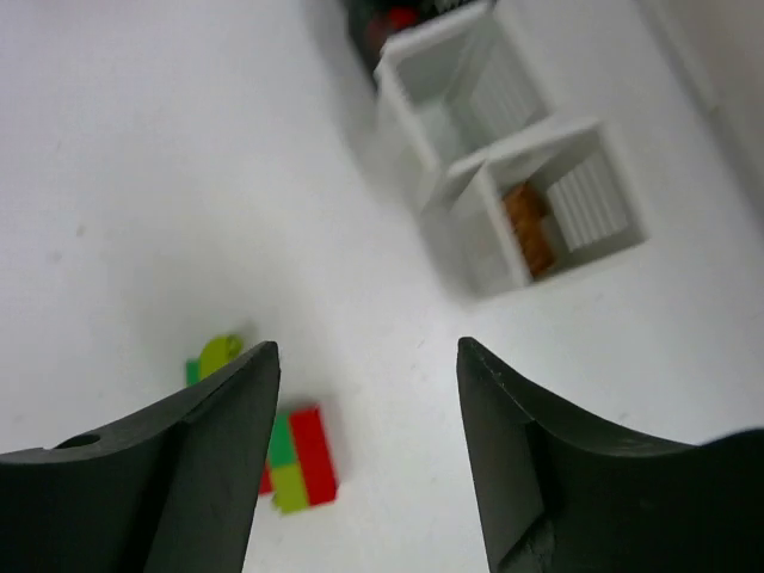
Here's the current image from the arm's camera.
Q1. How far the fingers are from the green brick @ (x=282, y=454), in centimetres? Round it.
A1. 20

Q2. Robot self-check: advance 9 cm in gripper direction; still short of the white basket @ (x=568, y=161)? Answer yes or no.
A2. Yes

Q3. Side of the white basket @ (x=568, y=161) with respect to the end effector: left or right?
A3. right

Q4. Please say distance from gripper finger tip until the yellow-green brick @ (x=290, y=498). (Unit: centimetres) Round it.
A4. 21

